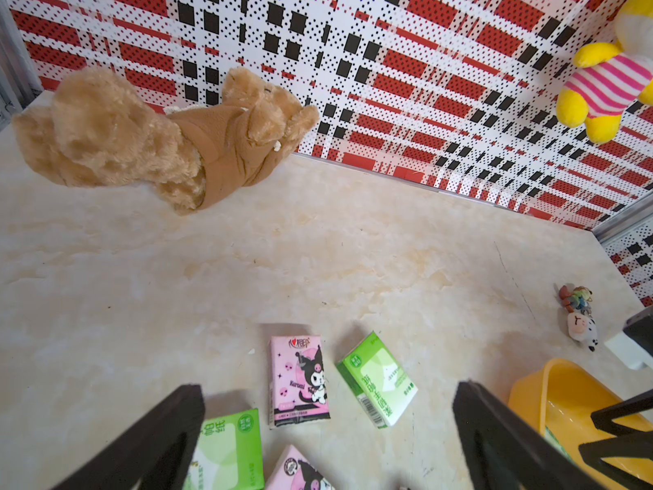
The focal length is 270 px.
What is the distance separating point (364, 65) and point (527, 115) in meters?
0.314

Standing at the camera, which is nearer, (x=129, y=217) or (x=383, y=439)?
(x=383, y=439)

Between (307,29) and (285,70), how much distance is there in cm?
6.2

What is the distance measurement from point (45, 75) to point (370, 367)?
586mm

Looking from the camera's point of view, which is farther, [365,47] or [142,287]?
[365,47]

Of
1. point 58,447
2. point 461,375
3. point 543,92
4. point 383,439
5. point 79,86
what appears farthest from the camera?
point 543,92

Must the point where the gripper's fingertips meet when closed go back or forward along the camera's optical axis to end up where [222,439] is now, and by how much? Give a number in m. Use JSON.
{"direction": "forward", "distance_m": 0.122}

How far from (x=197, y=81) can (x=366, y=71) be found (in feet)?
0.858

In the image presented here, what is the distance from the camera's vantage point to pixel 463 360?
36.3 cm

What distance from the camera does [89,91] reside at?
0.187 metres

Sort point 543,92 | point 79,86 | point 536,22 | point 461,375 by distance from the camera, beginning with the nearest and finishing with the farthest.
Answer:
1. point 79,86
2. point 461,375
3. point 536,22
4. point 543,92

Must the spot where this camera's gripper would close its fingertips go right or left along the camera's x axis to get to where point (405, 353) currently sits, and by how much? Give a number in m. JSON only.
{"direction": "right", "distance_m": 0.098}

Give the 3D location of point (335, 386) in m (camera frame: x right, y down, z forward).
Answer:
(0.009, 0.140, 0.294)

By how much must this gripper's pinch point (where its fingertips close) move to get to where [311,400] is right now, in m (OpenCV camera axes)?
(-0.014, 0.084, 0.158)

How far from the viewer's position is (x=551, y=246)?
593 millimetres

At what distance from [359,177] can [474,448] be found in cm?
45.9

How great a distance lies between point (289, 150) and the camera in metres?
0.392

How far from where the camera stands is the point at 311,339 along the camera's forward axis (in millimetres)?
284

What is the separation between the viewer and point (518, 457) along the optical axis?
0.222 ft

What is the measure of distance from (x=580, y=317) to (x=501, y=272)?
0.129 metres

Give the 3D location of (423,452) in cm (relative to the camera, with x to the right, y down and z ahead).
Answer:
(10.1, 20.1, 28.7)

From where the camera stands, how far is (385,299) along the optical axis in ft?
1.232

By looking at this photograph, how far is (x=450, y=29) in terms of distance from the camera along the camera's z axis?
1.256ft

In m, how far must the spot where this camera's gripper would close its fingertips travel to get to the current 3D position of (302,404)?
0.178

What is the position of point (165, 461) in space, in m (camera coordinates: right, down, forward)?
(-0.047, 0.059, 0.081)

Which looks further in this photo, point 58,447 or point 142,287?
point 142,287

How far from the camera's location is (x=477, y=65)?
421mm
